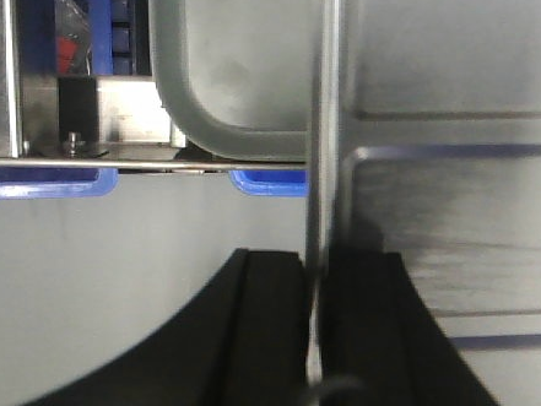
The silver tray located at [515, 80] — depth? Somewhere near 0.125 m.
how far is it the point at [243, 223] to the silver tray located at [515, 80] ~0.971 m
Compute the depth of the point at [247, 101] in camera coordinates. The point at [247, 101] sits about 0.265 m away.
Work out which of the point at [243, 223] and the point at [317, 248] is closer to the camera. The point at [317, 248], I think.
What's the 3D distance the point at [247, 101] to the point at [15, 225]? Estimated: 0.919 m.
